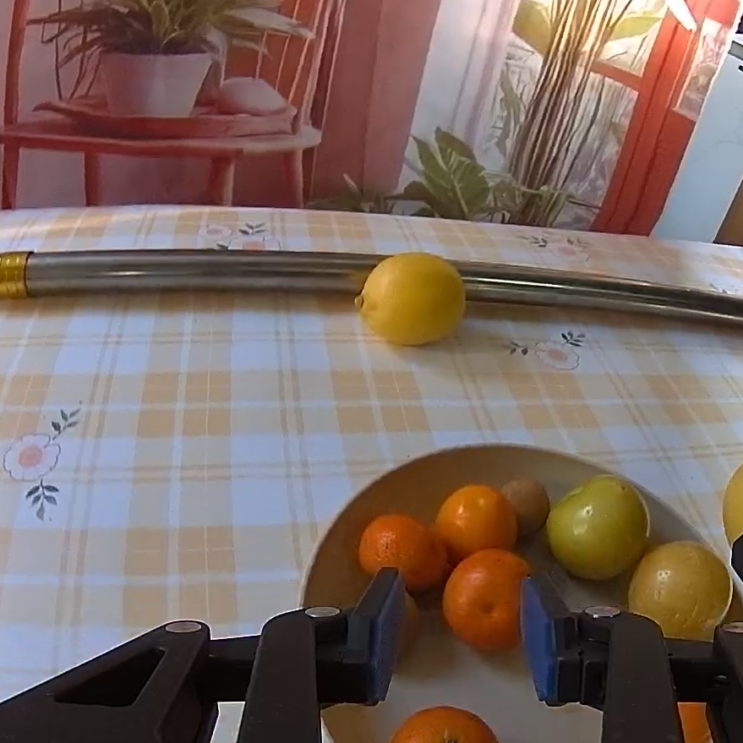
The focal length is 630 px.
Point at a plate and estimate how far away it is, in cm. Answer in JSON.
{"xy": [439, 669], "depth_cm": 23.9}
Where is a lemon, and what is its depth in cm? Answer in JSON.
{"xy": [412, 303], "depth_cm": 35.6}
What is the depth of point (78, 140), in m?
0.632
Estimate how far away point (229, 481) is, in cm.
28.3
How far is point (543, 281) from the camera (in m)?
0.434
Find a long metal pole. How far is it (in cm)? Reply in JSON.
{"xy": [17, 272], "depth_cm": 31.7}
